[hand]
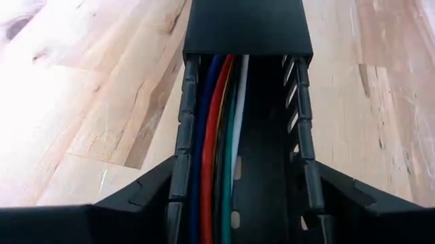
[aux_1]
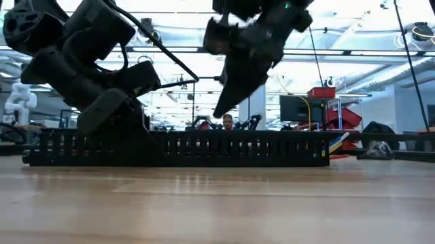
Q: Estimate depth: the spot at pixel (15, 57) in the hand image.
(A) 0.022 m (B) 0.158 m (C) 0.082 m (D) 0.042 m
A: (B)
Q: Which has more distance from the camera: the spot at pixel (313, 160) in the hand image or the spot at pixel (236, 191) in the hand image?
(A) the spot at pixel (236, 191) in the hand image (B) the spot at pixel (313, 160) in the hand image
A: (A)
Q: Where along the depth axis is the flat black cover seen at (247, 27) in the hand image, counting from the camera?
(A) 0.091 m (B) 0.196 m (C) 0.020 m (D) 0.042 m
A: (A)
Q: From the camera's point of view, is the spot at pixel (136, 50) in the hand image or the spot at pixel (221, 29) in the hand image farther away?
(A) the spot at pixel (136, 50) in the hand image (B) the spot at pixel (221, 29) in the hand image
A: (A)
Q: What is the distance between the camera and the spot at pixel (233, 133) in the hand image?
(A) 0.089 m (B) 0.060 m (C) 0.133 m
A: (A)
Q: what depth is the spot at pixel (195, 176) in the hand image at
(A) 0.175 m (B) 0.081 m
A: (B)
